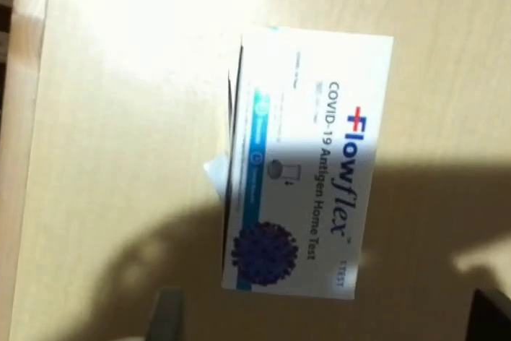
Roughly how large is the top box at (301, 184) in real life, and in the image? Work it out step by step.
True span ≈ 16.3 cm
Edge pixels: (290, 295), (317, 31)
Apparent span = √((317 − 290)² + (295 − 31)²) = 265 px
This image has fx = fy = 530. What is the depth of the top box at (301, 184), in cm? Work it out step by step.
Distance from the camera = focal length × true span / apparent span = 530 × 16.3 / 265 = 32.6 cm
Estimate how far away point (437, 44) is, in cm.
30.7
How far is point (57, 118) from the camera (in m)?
0.328
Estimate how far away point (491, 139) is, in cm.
31.8
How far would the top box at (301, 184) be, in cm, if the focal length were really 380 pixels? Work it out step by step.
Distance from the camera = focal length × true span / apparent span = 380 × 16.3 / 265 = 23.4 cm
